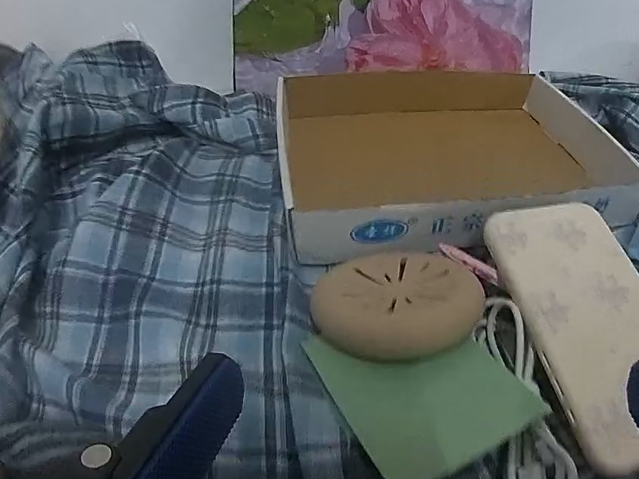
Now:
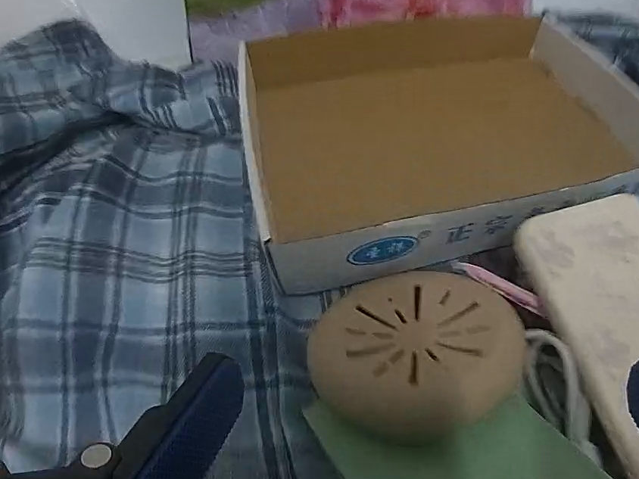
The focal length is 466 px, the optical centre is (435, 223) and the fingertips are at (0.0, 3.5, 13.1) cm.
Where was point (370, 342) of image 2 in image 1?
[361, 289]
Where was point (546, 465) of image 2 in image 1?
[491, 389]
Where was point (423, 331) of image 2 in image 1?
[403, 286]
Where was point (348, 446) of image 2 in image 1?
[334, 365]
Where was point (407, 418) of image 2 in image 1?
[383, 343]
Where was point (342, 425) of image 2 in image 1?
[332, 349]
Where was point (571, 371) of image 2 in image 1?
[520, 325]
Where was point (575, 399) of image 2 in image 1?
[522, 346]
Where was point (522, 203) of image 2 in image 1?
[493, 203]
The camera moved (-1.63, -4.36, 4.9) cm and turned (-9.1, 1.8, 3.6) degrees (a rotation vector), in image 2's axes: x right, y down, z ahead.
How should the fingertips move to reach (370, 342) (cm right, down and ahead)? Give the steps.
Same point in image 1: (361, 289)
Lens distortion: small
With the camera's turn undone = (361, 289) rotated by (9.1, -1.8, -3.6) degrees = (349, 220)
Shift in y = 220 - 342 = -122 px
Pixels from centre = 220 - 223 = -3 px
Depth = (focal length × move down - pixels from centre × move ahead) / shift = (466 × (-4.36) - (-3) × 4.9) / (-122) = (-2031.76 - (-14.7)) / (-122) = -2017.06 / (-122) = 16.5 cm
Right of the camera ≈ -2.4 cm
Down from the camera ≈ 4.4 cm
Offset = (right, down, depth) - fingertips = (-2.4, 4.4, 16.5) - (0.0, 3.5, 13.1) = (-2.4, 0.9, 3.4) cm
Between the fingers? no
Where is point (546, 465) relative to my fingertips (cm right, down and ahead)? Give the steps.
Same point in image 1: (491, 389)
Lens distortion: too large to triangulate
Estimated depth ≈ 13.6 cm
Right of the camera ≈ 3.7 cm
Down from the camera ≈ 8.0 cm
Offset = (right, down, depth) - fingertips = (3.7, 8.0, 13.6) - (0.0, 3.5, 13.1) = (3.7, 4.5, 0.5) cm
Between the fingers? no
